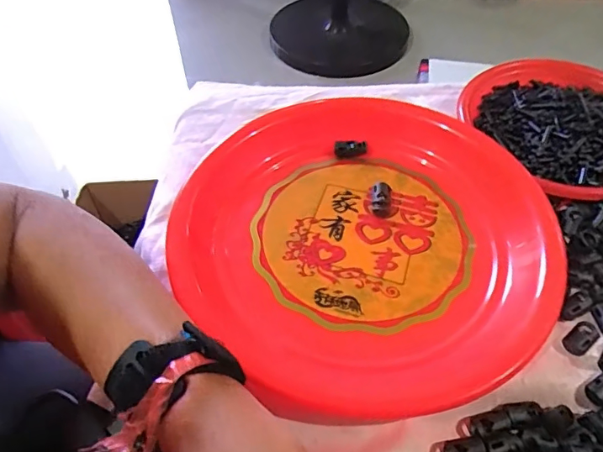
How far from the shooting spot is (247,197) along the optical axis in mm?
369

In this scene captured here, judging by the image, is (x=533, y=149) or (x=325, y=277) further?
(x=533, y=149)

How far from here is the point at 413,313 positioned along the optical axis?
31.4cm

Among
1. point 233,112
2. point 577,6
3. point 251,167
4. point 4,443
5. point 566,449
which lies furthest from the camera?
point 577,6

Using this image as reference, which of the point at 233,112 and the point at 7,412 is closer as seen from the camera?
the point at 7,412

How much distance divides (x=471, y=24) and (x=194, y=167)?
149.4 cm

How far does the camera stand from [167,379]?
0.201m

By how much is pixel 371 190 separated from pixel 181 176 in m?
0.151

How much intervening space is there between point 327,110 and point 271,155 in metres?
0.067

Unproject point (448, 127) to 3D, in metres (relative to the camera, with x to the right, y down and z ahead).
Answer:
(0.119, -0.080, 0.390)

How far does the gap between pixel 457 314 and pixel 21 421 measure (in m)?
0.292

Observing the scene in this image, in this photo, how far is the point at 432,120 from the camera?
0.396m

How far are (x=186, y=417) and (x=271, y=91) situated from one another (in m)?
0.328

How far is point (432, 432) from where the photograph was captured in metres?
0.271

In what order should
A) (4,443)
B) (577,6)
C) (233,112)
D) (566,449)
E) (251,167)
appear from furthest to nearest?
(577,6) > (233,112) > (251,167) > (4,443) > (566,449)

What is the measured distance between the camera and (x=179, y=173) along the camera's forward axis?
389 millimetres

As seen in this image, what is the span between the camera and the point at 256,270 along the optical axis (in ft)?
1.097

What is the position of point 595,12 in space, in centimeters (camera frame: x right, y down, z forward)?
(94.5, -68.9, 155.4)

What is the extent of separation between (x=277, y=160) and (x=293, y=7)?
51.93 inches

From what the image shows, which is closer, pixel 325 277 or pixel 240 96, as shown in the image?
pixel 325 277

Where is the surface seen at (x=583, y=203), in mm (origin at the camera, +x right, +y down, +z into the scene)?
(205, -16, 352)

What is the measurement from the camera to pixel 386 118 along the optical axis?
1.330 feet

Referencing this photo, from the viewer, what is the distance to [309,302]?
0.320 m
